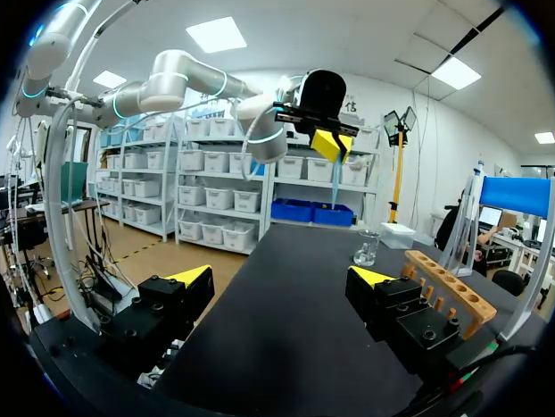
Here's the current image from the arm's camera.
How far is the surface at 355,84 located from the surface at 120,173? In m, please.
About 3.889 metres.
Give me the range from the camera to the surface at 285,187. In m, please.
The surface at 285,187 sits about 2.486 metres away.
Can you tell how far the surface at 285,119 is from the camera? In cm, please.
Somewhere near 25.2 centimetres.
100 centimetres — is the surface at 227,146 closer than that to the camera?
no
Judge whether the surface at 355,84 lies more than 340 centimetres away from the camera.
no
